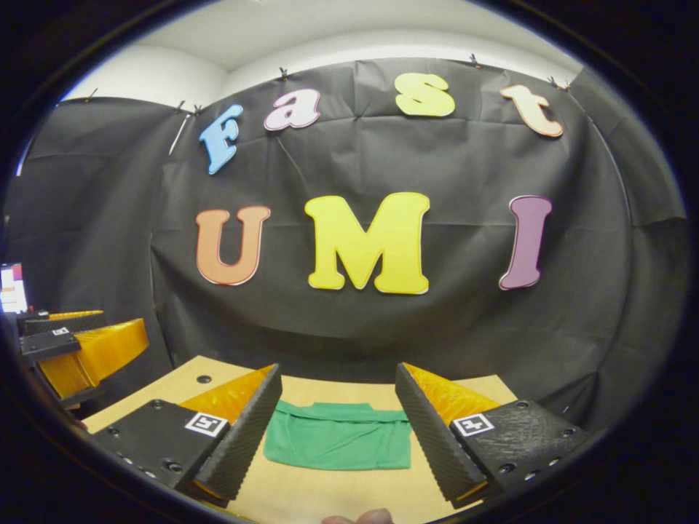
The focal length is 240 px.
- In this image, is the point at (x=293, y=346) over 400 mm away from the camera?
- Yep.
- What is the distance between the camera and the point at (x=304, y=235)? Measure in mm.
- 665 mm.
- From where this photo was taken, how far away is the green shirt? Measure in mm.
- 346 mm.
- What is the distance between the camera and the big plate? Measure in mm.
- Not in the image.
